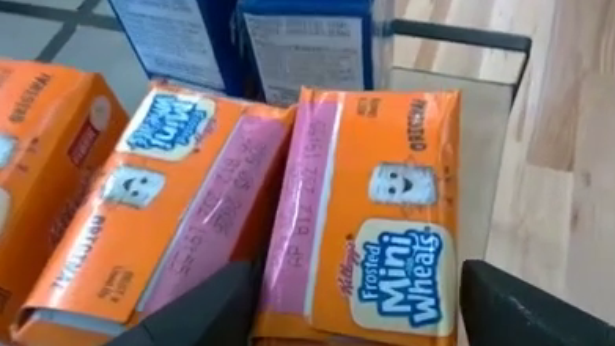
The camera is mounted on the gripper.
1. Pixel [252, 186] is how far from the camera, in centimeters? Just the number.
11.4
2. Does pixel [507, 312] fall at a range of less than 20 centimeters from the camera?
Yes
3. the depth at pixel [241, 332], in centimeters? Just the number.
9.1
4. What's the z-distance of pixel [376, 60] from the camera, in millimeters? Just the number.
176
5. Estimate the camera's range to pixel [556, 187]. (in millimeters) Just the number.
406
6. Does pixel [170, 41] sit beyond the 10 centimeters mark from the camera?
Yes
